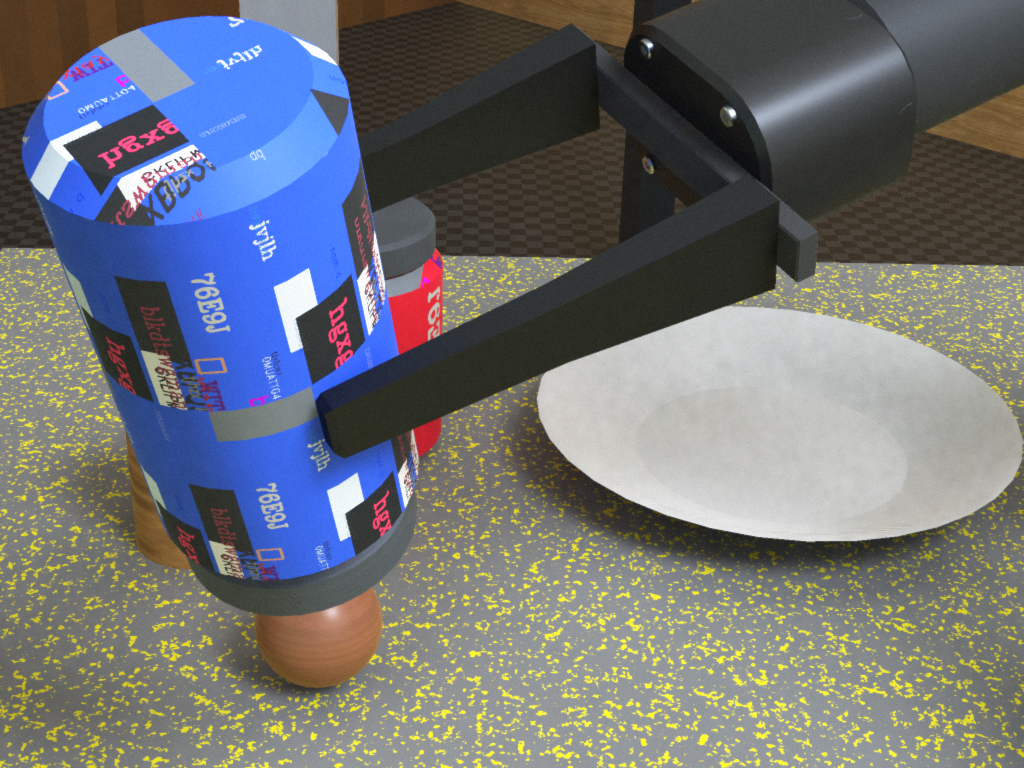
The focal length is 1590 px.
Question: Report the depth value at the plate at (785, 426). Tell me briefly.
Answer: Close to 27 inches.

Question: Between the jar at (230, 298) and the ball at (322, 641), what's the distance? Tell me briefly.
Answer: I get 9 inches.

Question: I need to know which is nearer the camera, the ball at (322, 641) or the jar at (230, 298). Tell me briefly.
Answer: The jar is nearer the lens.

